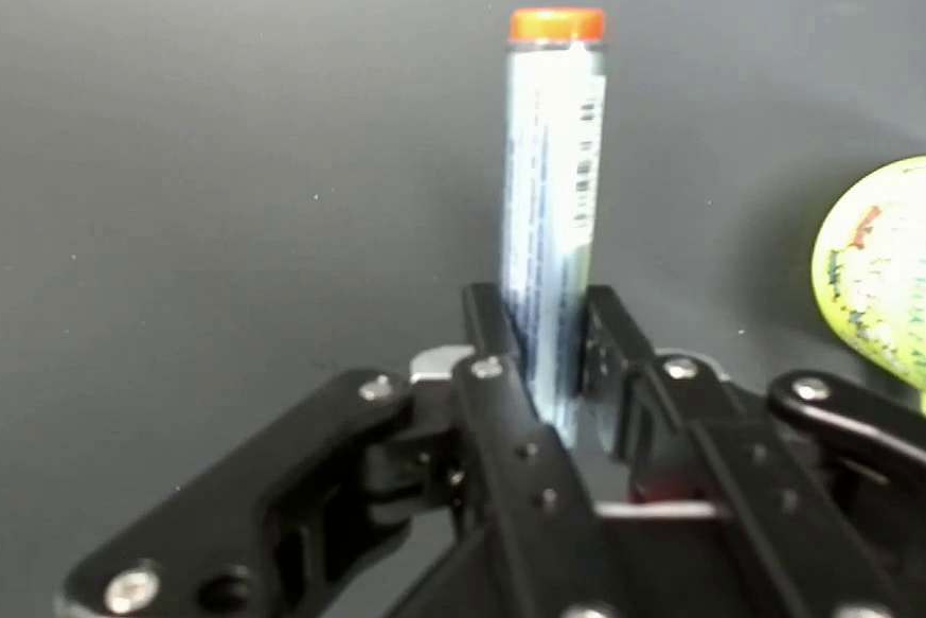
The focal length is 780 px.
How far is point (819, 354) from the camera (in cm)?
31.6
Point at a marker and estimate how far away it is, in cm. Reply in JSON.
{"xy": [553, 191], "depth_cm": 15.1}
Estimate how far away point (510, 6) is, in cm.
30.8
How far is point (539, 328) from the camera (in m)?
0.160
